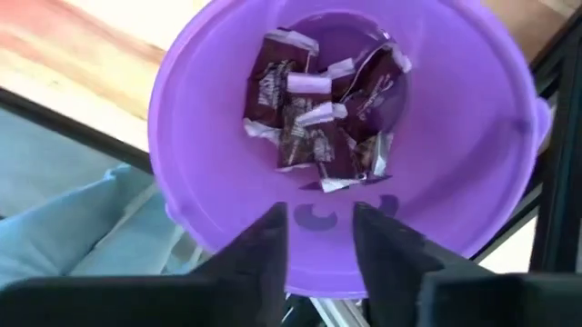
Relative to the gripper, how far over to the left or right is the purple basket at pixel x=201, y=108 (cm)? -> Something like 5.7 centimeters to the left.
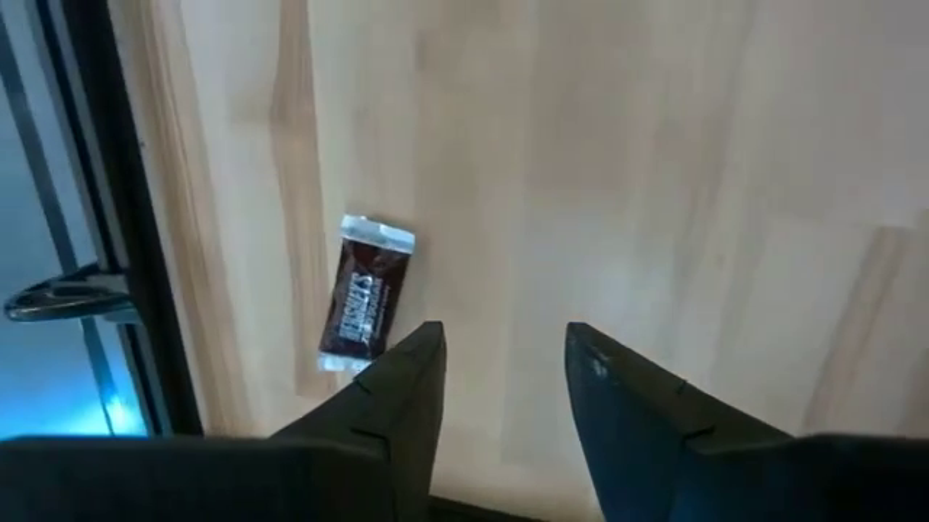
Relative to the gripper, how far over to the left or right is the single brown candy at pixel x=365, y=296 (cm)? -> Something like 5.6 centimeters to the left.
